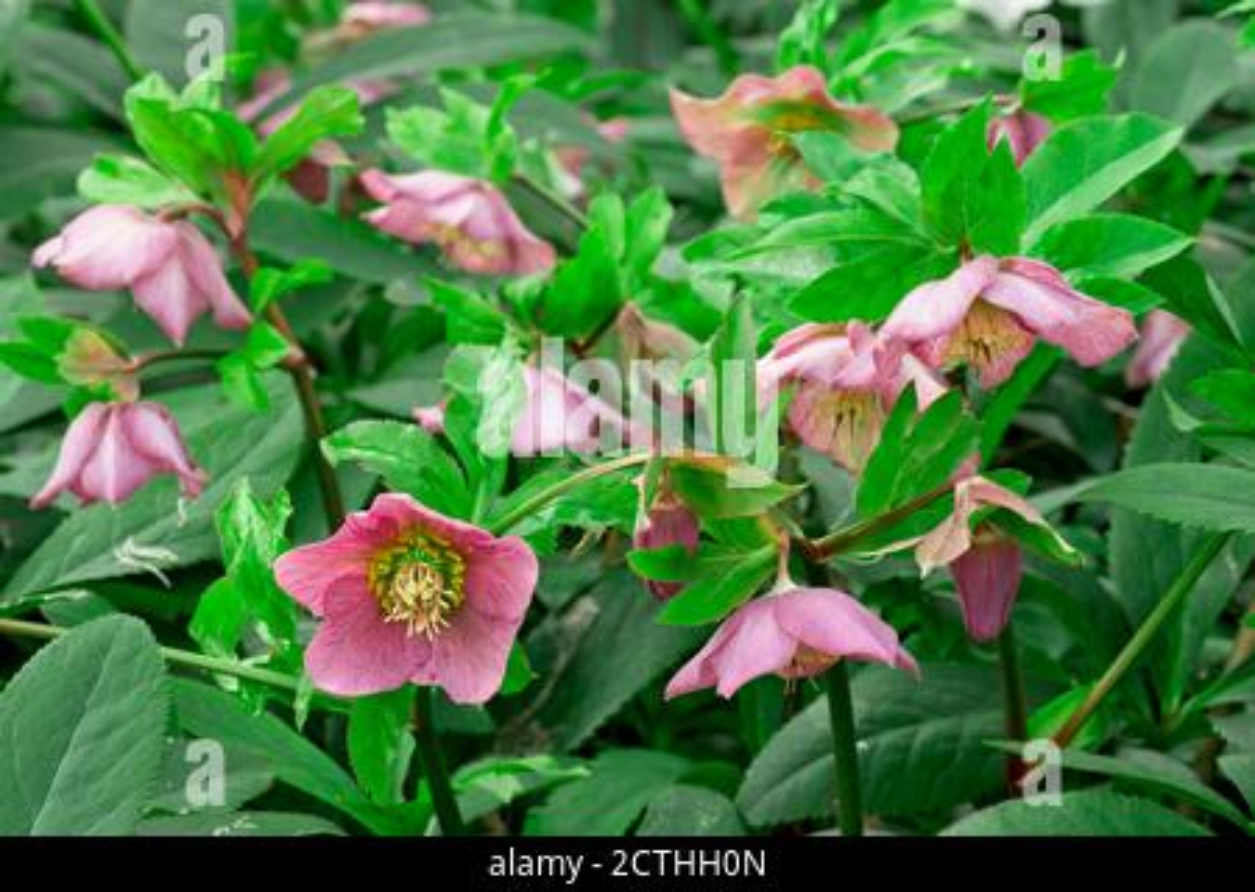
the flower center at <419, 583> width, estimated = 2.6 cm
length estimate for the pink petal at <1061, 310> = 3.6 cm
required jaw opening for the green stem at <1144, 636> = 0.4 cm
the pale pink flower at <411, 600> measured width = 6.3 cm
